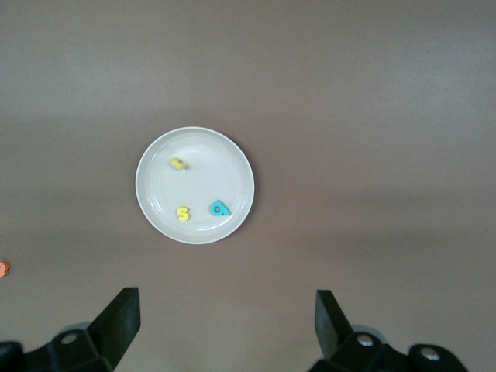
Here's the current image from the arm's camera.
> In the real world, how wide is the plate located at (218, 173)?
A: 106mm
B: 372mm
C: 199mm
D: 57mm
C: 199mm
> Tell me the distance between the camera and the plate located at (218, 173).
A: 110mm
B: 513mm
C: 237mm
B: 513mm
